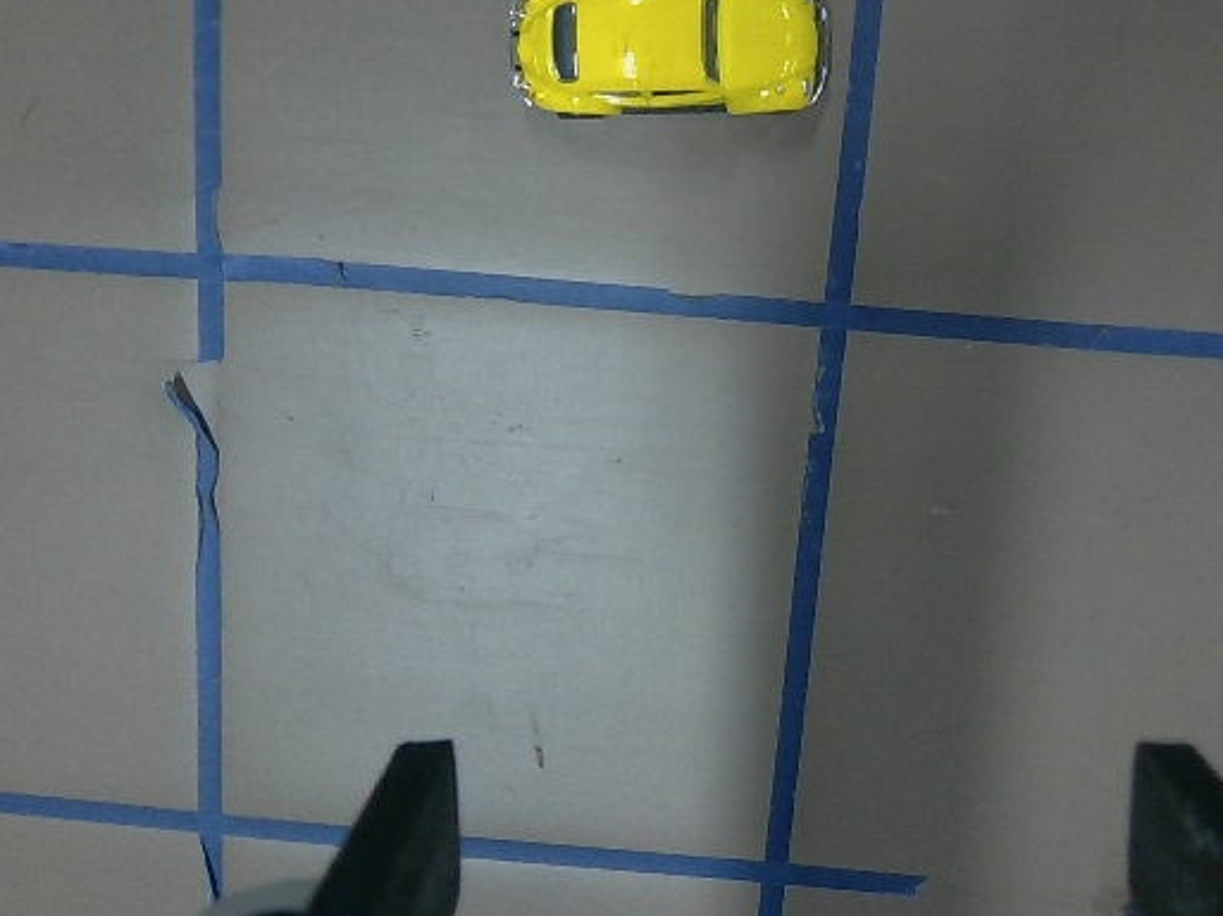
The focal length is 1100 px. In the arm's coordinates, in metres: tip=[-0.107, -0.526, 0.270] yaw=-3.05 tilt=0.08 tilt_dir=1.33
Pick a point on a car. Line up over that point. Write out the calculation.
Car: at (606, 46)
Going straight down, the gripper lands at: (750, 391)
Error right in the picture: about -0.050 m
Error up in the picture: about 0.127 m
Picture right, in the arm's axes = (cos(yaw), sin(yaw)) = (cos(-3.05), sin(-3.05)) = (-0.996, -0.091)
Picture up, in the arm's axes = (-sin(yaw), cos(yaw)) = (0.091, -0.996)
Move = error right * picture right + error up * picture up = -0.050 * (-0.996, -0.091) + 0.127 * (0.091, -0.996) = (0.061, -0.122) m
Goal = tip + move = (-0.107, -0.526) + (0.061, -0.122) = (-0.046, -0.648) m
Distance to move = sqrt(0.061^2 + (-0.122)^2) = 0.136 m
Lined up already (within 0.02 m)? 0.136 >= 0.02, so no
